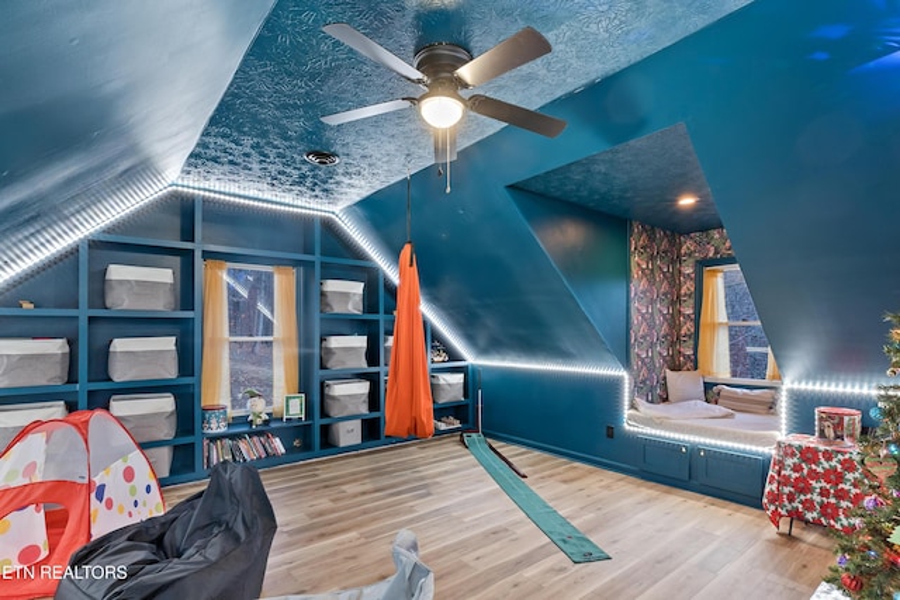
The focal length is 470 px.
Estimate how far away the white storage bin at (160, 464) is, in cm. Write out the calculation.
Edge pixels: (159, 446), (159, 478)
Real size ≈ 26.2 cm
Size in pixels = 478 − 446 = 32 px
Depth = focal length × real size ÷ size in pixels = 470 × 26.2 ÷ 32 = 384.8 cm
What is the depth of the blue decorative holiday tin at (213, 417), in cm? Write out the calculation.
Edge pixels: (215, 405), (215, 432)
Real size ≈ 24.0 cm
Size in pixels = 432 − 405 = 27 px
Depth = focal length × real size ÷ size in pixels = 470 × 24.0 ÷ 27 = 417.8 cm
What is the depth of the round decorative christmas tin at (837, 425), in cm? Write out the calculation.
Edge pixels: (814, 425), (861, 425)
Real size ≈ 29.5 cm
Size in pixels = 861 − 814 = 47 px
Depth = focal length × real size ÷ size in pixels = 470 × 29.5 ÷ 47 = 295.0 cm
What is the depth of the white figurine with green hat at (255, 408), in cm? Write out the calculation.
Edge pixels: (251, 388), (258, 426)
Real size ≈ 36.1 cm
Size in pixels = √((258 − 251)² + (426 − 388)²) = 39 px
Depth = focal length × real size ÷ size in pixels = 470 × 36.1 ÷ 39 = 435.1 cm
